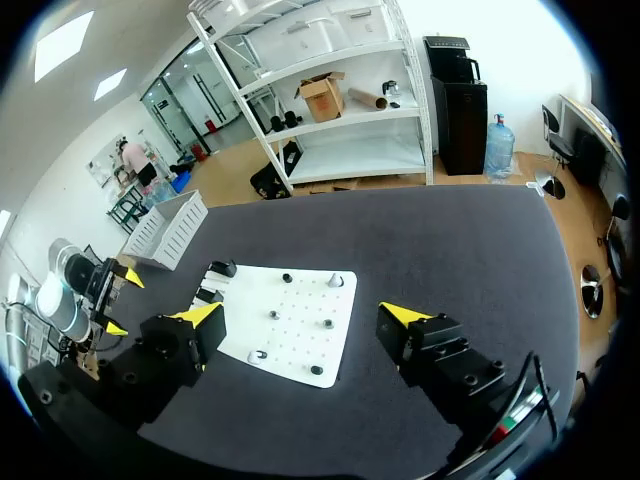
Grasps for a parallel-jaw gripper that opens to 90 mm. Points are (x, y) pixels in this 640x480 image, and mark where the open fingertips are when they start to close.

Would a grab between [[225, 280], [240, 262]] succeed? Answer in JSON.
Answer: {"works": true}

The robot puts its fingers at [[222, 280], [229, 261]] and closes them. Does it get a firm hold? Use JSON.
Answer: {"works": true}

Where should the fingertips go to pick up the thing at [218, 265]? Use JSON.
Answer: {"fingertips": [[210, 275], [243, 267]]}

